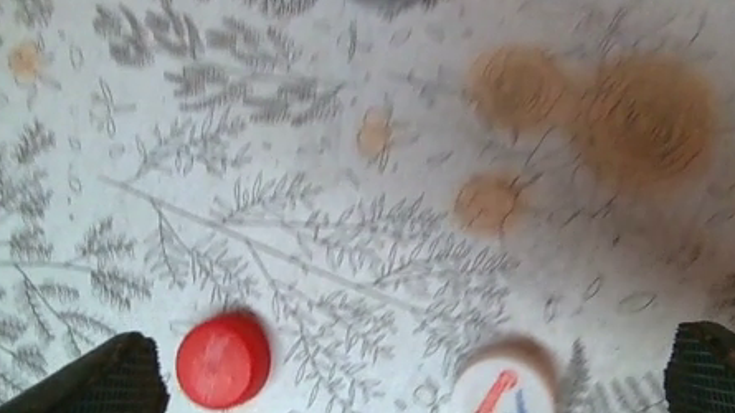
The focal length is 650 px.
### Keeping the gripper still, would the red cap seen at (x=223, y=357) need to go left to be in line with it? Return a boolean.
false

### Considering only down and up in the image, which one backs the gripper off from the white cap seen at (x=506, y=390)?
up

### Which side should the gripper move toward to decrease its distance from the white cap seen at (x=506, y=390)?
right

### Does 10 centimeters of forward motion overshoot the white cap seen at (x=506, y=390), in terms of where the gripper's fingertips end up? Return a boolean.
true

